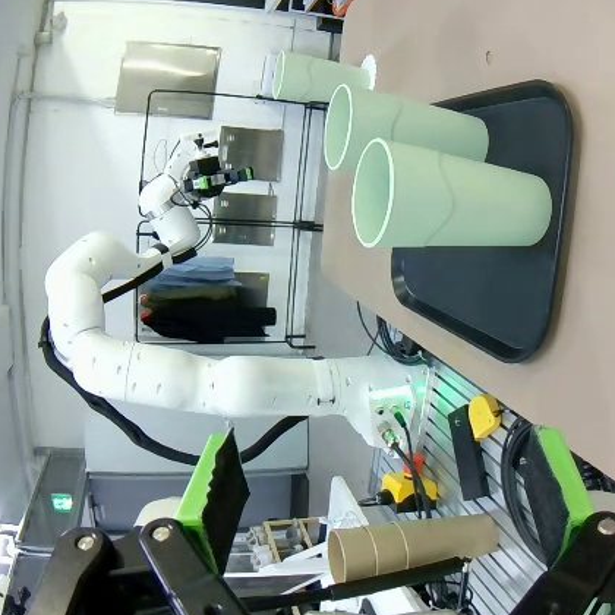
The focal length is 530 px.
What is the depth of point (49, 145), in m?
3.583
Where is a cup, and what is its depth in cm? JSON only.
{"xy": [418, 196], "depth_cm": 38.5}
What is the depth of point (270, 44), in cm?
400.2
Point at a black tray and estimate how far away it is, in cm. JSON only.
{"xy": [489, 295], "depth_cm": 53.6}
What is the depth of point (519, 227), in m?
0.438
